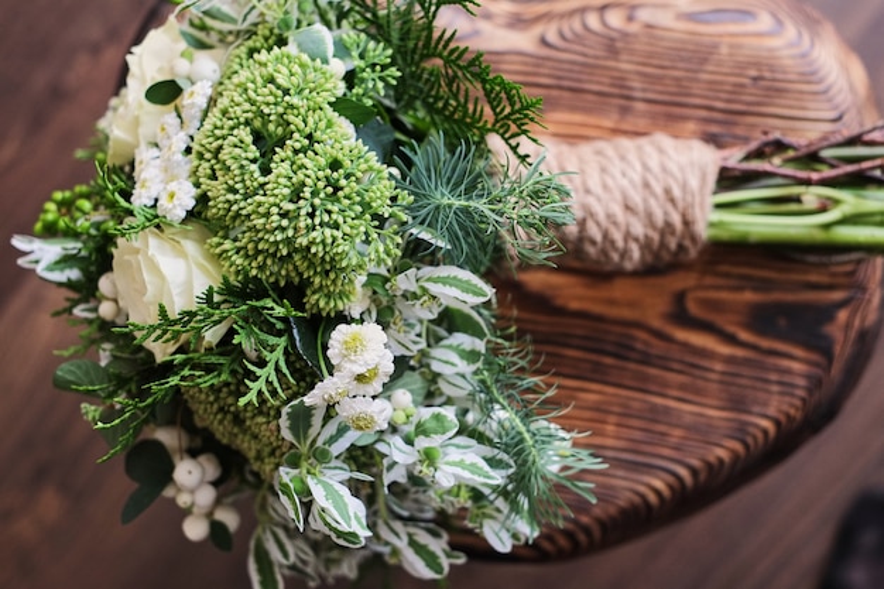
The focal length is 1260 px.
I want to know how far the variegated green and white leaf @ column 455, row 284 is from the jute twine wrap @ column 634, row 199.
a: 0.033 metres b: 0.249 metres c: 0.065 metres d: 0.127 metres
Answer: d
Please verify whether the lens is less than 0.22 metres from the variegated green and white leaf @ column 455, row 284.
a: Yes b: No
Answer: b
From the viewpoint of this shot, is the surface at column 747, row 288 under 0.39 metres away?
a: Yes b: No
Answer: b
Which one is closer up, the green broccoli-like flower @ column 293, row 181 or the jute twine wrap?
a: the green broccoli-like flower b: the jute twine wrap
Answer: a
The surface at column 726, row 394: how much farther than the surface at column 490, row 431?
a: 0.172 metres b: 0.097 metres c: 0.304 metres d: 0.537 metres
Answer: b
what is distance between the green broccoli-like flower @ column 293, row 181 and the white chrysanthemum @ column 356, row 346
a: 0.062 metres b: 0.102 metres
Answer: a
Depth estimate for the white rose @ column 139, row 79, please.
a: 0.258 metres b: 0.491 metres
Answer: b
